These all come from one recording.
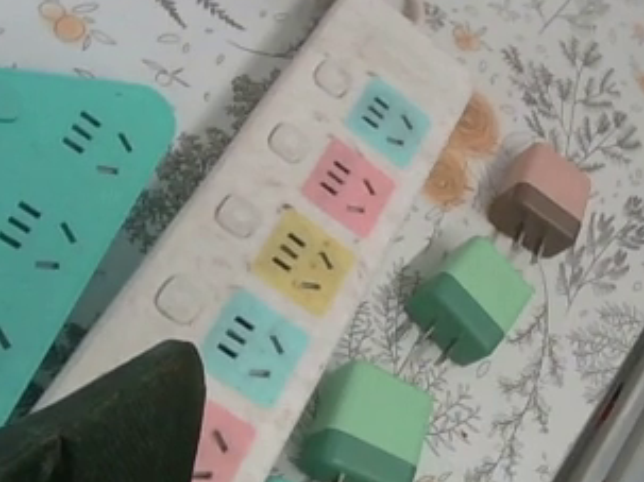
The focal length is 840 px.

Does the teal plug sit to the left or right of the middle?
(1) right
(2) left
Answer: (1)
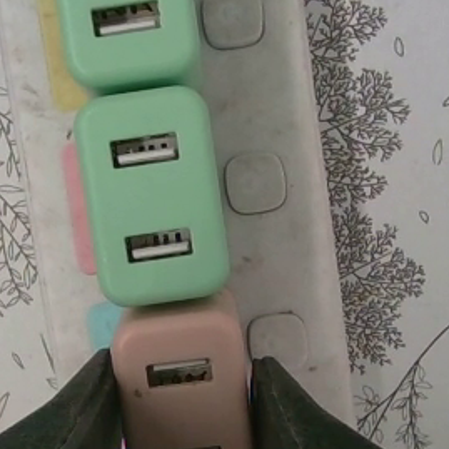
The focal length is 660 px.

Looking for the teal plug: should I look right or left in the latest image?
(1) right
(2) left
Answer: (2)
